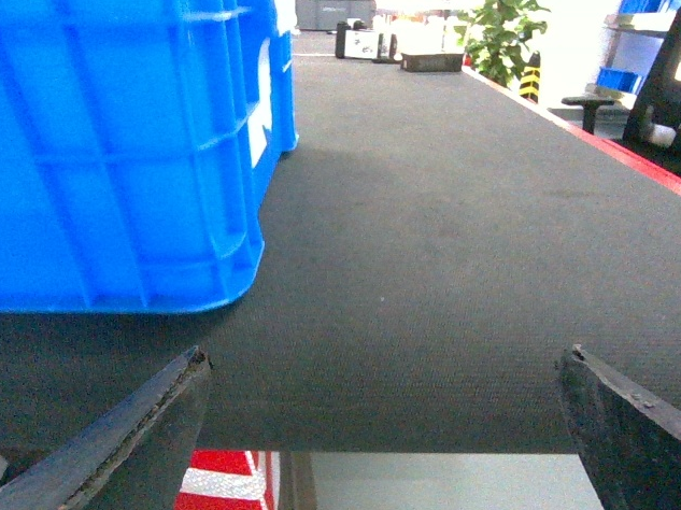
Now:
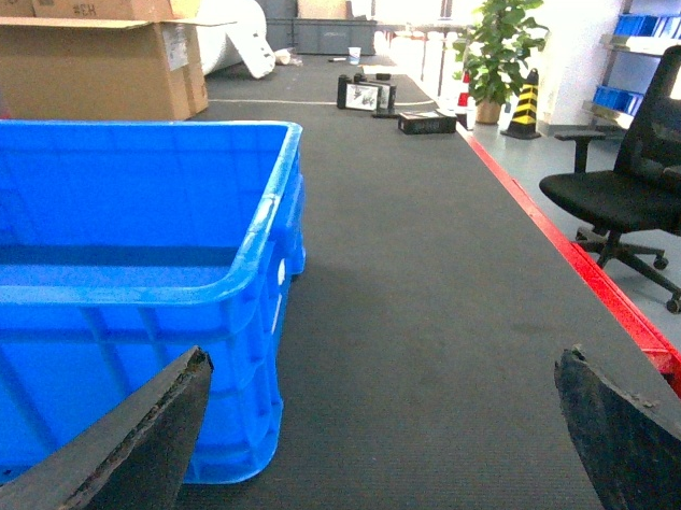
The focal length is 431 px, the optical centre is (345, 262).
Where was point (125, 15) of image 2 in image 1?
out of view
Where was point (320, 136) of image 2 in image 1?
[316, 72]
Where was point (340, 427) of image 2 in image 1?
[337, 269]
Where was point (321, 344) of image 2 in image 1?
[314, 204]
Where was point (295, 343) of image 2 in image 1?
[282, 203]
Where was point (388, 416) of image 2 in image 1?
[399, 261]
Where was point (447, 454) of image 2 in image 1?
[478, 293]
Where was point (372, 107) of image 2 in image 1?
[373, 55]
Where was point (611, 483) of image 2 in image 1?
on the gripper
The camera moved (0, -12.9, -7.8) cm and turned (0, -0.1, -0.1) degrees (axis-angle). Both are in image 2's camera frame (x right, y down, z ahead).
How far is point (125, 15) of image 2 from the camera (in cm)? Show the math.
Match in image 1: out of view, so can't triangulate
Depth ≈ 100.7 cm
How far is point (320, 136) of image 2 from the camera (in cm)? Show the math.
Match in image 1: (316, 72)
Lens distortion: small
Without the rotation = (316, 72) rotated by (0, 0.1, 0.1) degrees = (317, 72)
Disparity in y = 72 − 136 = -64 px
Pixels from centre = 72 − 262 = -190 px
Depth = (focal length × move down − pixels from centre × move ahead) ÷ disparity = (431 × (-12.9) − (-190) × (-7.8)) ÷ (-64) = (-5559.9 − 1482) ÷ (-64) = -7041.9 ÷ (-64) = 110.0 cm
